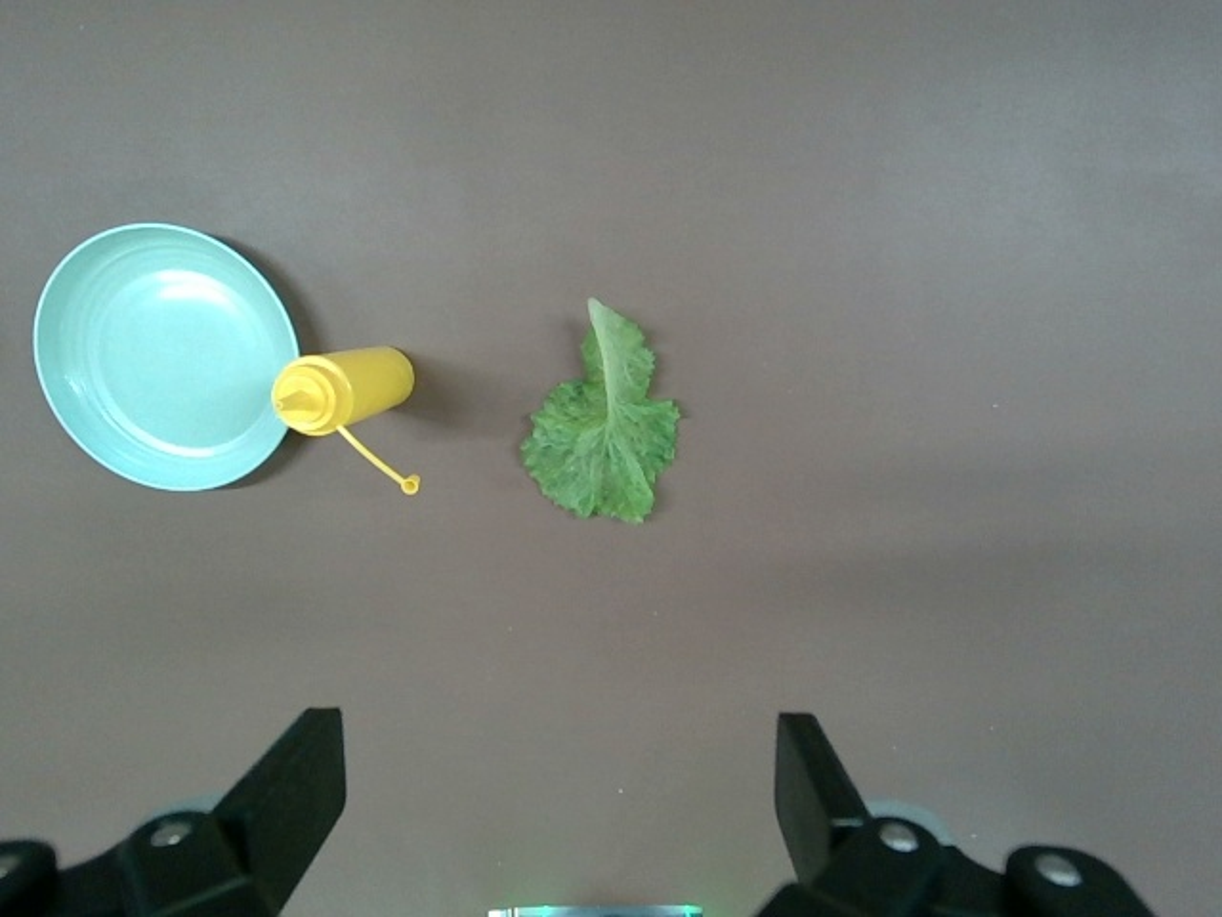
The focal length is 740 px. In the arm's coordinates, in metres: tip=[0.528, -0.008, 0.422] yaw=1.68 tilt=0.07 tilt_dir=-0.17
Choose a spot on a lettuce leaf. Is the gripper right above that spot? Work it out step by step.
Lettuce leaf: pixel (600, 444)
Spot straight below the gripper: (606, 442)
Error right in the picture: about -0.004 m
Error up in the picture: about -0.002 m
Picture right, in the arm's axes = (cos(yaw), sin(yaw)) = (cos(1.68), sin(1.68)) = (-0.109, 0.994)
Picture up, in the arm's axes = (-sin(yaw), cos(yaw)) = (-0.994, -0.109)
Move = error right * picture right + error up * picture up = -0.004 * (-0.109, 0.994) + (-0.002) * (-0.994, -0.109) = (0.002, -0.004) m
Goal = tip + move = (0.528, -0.008) + (0.002, -0.004) = (0.530, -0.012) m
Distance to move = sqrt(0.002^2 + (-0.004)^2) = 0.004 m
Lined up (within 0.02 m)? 0.004 < 0.02, so yes
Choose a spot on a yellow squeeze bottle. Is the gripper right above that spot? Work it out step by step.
Yellow squeeze bottle: pixel (325, 392)
Spot straight below the gripper: (606, 442)
Error right in the picture: about -0.159 m
Error up in the picture: about 0.052 m
Picture right, in the arm's axes = (cos(yaw), sin(yaw)) = (cos(1.68), sin(1.68)) = (-0.109, 0.994)
Picture up, in the arm's axes = (-sin(yaw), cos(yaw)) = (-0.994, -0.109)
Move = error right * picture right + error up * picture up = -0.159 * (-0.109, 0.994) + 0.052 * (-0.994, -0.109) = (-0.034, -0.164) m
Goal = tip + move = (0.528, -0.008) + (-0.034, -0.164) = (0.494, -0.172) m
Distance to move = sqrt((-0.034)^2 + (-0.164)^2) = 0.167 m
Lined up (within 0.02 m)? 0.167 >= 0.02, so no
